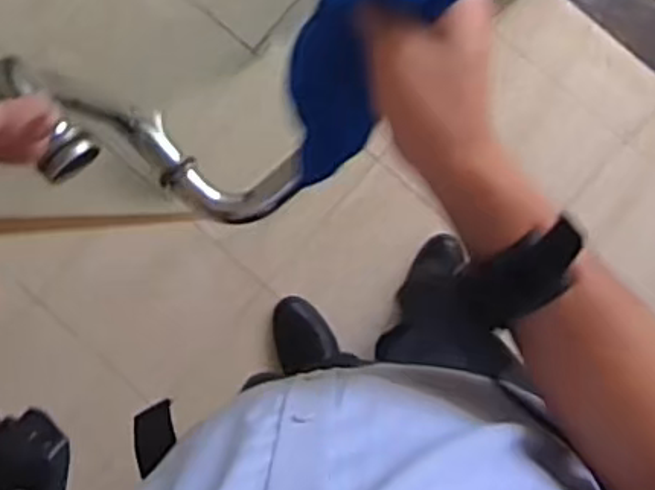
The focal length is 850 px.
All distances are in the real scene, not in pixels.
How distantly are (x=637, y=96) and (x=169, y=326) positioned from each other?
0.89m

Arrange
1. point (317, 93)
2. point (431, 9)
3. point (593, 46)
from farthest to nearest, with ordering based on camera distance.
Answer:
point (593, 46) > point (317, 93) > point (431, 9)

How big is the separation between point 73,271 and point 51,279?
1.90 inches

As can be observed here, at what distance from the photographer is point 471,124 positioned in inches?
17.51

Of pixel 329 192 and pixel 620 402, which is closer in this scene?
pixel 620 402

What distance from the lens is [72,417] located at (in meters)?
1.56

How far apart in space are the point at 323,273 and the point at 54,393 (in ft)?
1.81

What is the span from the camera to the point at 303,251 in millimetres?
1481

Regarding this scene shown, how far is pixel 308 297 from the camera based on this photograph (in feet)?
4.91

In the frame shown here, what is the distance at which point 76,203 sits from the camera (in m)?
1.23

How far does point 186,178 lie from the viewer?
0.62 metres

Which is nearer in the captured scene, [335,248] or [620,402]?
[620,402]

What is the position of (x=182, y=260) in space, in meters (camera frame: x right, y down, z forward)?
(-0.257, 0.028, 1.498)

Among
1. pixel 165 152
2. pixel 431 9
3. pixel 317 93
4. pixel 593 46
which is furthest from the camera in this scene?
pixel 593 46

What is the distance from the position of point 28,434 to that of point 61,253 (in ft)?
3.94

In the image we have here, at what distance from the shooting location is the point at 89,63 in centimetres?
146.2

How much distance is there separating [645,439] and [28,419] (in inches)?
12.28

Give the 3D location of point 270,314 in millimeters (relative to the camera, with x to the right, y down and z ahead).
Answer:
(-98, 118, 1463)

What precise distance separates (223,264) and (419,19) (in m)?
1.06

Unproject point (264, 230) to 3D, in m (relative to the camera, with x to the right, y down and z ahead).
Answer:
(-0.110, -0.025, 1.480)

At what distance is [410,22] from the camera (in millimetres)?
449

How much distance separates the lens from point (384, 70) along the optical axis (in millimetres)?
447

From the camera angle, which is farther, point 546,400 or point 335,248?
point 335,248
